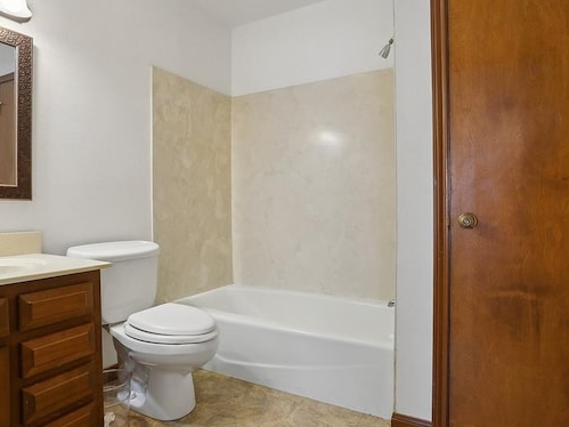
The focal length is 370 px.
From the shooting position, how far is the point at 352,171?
8.15 ft

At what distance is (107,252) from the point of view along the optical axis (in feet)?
5.84

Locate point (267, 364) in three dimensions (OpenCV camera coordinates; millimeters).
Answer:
(-92, 827, 2029)

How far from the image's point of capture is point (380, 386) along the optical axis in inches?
68.2

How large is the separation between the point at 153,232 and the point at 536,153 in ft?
6.68

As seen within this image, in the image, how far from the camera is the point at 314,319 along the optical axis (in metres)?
2.60

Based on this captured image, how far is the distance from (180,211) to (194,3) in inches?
57.2

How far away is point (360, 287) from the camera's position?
248 cm

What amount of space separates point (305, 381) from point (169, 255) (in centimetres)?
116

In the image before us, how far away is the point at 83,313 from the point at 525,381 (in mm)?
1663

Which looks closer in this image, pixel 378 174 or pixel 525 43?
pixel 525 43

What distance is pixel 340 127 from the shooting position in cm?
252

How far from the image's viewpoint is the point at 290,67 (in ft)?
8.84

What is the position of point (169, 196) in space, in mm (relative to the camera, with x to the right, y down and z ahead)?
(-750, -108, 2420)

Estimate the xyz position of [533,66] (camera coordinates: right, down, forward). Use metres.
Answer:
(0.92, -0.54, 1.34)

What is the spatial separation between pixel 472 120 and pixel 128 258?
168cm

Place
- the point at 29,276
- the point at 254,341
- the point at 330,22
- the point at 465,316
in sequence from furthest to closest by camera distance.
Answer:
the point at 330,22
the point at 254,341
the point at 465,316
the point at 29,276

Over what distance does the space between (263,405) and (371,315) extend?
0.91 m

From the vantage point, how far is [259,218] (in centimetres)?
286

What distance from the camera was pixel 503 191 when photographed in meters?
1.40

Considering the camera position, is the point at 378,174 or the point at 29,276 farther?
the point at 378,174

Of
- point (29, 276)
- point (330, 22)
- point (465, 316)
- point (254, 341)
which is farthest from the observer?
point (330, 22)
